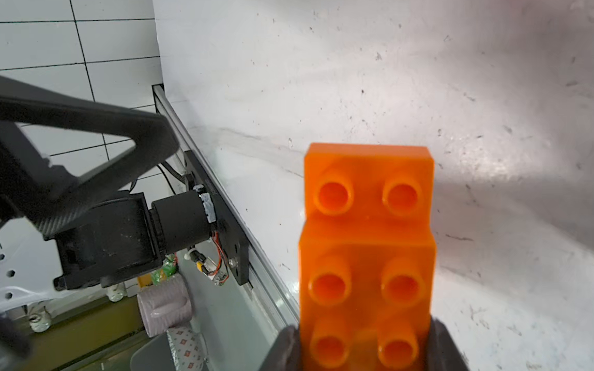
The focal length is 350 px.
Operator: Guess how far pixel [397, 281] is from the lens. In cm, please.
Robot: Roughly 7.9 centimetres
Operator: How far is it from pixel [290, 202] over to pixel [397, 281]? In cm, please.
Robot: Roughly 19.9 centimetres
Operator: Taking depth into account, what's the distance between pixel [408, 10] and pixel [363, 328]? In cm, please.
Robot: Roughly 10.9 centimetres
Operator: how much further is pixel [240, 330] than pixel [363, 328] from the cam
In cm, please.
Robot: Roughly 43.4 centimetres
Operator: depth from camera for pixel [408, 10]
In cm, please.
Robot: Roughly 12.7 centimetres
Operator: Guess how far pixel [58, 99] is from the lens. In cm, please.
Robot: Roughly 14.6 centimetres
